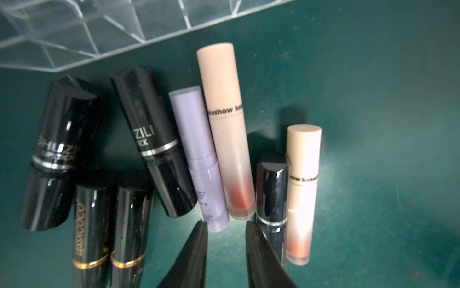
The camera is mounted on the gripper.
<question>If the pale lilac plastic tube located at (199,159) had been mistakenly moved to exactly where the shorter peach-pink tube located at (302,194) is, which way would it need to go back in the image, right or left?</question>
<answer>left</answer>
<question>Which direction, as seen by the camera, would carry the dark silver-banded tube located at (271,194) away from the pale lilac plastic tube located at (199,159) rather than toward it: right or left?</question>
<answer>right</answer>
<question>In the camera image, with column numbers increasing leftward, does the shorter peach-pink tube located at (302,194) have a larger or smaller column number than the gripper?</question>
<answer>smaller</answer>
